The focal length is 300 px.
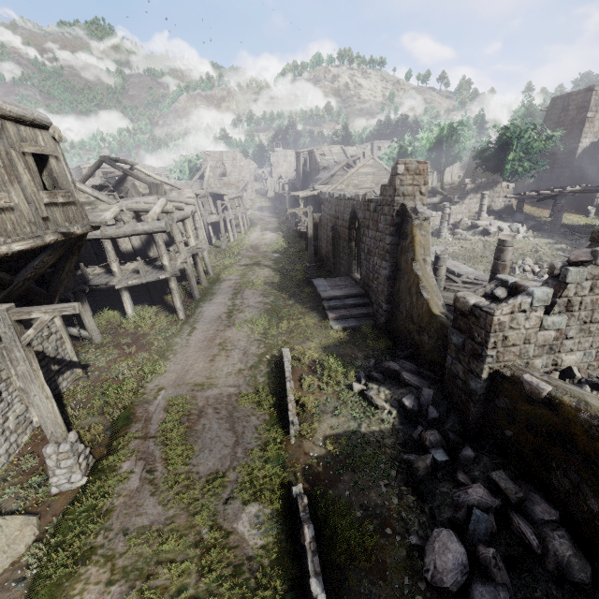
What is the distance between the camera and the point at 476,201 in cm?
2712

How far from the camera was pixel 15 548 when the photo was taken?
632cm

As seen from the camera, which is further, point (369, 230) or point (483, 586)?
point (369, 230)

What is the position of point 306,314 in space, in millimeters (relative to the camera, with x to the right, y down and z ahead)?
(353, 777, 15062)

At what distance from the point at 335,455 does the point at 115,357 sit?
390 inches

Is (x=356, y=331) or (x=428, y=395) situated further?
(x=356, y=331)

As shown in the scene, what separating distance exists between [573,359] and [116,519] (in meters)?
12.1

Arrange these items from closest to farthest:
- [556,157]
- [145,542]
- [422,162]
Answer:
[145,542], [422,162], [556,157]

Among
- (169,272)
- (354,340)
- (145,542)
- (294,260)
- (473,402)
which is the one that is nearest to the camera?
(145,542)

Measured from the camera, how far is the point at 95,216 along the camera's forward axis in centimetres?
1473

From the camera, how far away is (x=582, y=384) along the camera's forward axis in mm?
7605

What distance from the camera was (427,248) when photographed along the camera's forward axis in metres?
10.8

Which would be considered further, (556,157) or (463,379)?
(556,157)

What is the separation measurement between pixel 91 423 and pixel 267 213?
52.7 m

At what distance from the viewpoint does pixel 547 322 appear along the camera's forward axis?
7523 millimetres

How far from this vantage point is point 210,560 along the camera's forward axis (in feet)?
19.5

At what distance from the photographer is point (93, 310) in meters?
17.1

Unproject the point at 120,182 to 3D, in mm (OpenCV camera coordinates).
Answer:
(-16532, -10834, 27625)

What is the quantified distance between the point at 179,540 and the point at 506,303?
8.75 metres

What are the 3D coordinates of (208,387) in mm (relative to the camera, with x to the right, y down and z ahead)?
(-3152, 3055, 10344)

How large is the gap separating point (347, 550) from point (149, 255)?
1651 centimetres

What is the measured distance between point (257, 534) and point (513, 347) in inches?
282

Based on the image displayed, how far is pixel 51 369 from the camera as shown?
33.5 feet
